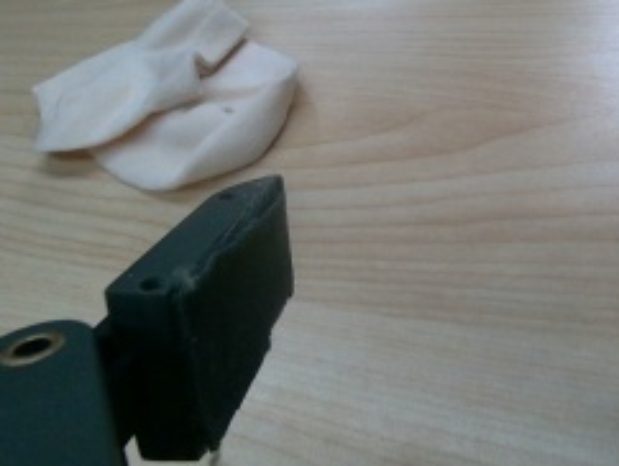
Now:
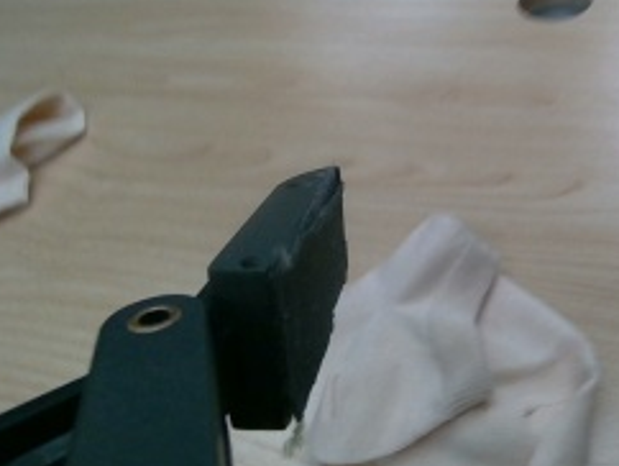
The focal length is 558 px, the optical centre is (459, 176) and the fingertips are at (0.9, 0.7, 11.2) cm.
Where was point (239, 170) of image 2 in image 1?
[56, 1]
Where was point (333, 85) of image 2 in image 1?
out of view
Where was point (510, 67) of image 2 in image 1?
out of view
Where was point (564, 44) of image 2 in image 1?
out of view
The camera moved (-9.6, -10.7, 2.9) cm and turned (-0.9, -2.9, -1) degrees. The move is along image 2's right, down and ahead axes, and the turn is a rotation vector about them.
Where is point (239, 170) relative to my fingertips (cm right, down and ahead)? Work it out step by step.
Match in image 1: (56, 1)
Lens distortion: small
Corrected for the turn = (56, 1) rotated by (0.9, 2.9, 1) degrees = (99, -9)
Disparity in y = -9 - 170 = -179 px
Pixels from centre = -9 - 176 = -185 px
Depth = (focal length * move down - pixels from centre * move ahead) / disparity = (558 * (-10.7) - (-185) * 2.9) / (-179) = (-5970.6 - (-536.5)) / (-179) = -5434.1 / (-179) = 30.4 cm
Right of the camera = (x - centre x) * depth / focal length = (239 - 459) * 30.4 / 558 = -12.0 cm
Down from the camera = (y - centre y) * depth / focal length = (170 - 176) * 30.4 / 558 = -0.3 cm
Offset = (right, down, depth) - fingertips = (-12.0, -0.3, 30.4) - (0.9, 0.7, 11.2) = (-12.9, -1.0, 19.2) cm
Between the fingers? no
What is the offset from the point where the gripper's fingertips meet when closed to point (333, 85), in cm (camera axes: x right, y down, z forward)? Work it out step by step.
Match in image 1: out of view, so can't triangulate
Estimated depth ~ 34.2 cm
Right of the camera = (x - centre x) * depth / focal length = (333 - 459) * 34.2 / 558 = -7.7 cm
Down from the camera = (y - centre y) * depth / focal length = (85 - 176) * 34.2 / 558 = -5.6 cm
Offset = (right, down, depth) - fingertips = (-7.7, -5.6, 34.2) - (0.9, 0.7, 11.2) = (-8.6, -6.3, 23.0) cm
Between the fingers? no
